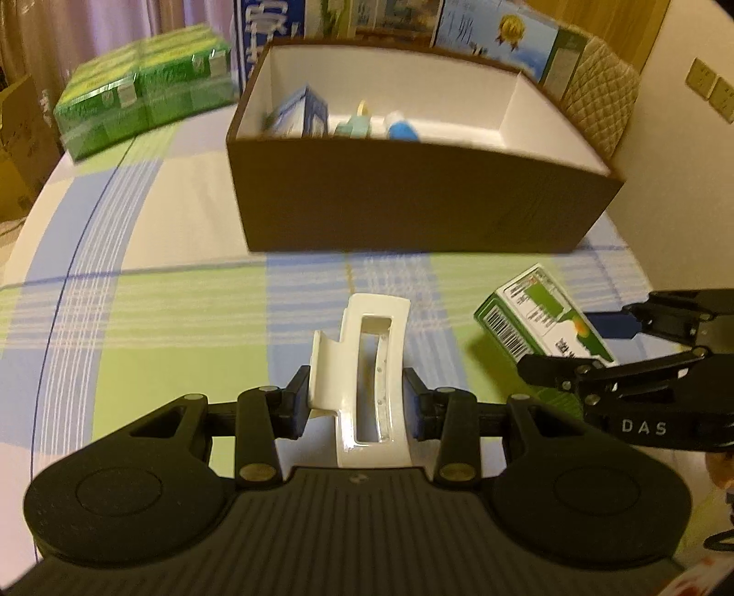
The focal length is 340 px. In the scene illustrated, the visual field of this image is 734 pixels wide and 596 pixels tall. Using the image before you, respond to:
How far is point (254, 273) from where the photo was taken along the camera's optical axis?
0.888 ft

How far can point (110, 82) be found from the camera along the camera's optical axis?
0.280 metres

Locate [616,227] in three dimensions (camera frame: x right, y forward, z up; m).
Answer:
(0.734, 0.768, 0.192)

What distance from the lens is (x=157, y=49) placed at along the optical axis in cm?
34.3

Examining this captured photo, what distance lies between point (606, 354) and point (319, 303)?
0.685 ft

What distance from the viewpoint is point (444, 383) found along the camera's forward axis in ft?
0.779

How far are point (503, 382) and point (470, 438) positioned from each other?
192 mm

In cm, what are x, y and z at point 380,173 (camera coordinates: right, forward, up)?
(1.4, 22.2, 8.2)

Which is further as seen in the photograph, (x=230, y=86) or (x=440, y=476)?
(x=230, y=86)

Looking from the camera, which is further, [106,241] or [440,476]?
[106,241]

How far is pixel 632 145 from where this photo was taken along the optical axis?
63.2 cm

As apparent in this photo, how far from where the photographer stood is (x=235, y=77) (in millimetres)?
377

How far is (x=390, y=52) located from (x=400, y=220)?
241mm

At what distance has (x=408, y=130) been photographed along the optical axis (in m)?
0.364

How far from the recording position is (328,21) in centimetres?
33.2

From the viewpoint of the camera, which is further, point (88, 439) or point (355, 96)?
point (355, 96)

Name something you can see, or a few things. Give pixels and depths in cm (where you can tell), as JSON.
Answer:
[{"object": "blue carton", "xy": [298, 114], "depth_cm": 29.0}, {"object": "white plastic hair clip", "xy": [367, 366]}, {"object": "medicine box", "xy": [536, 316], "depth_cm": 20.0}, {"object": "open brown cardboard box", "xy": [413, 206], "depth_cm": 25.1}]

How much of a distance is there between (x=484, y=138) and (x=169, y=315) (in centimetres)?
44.1
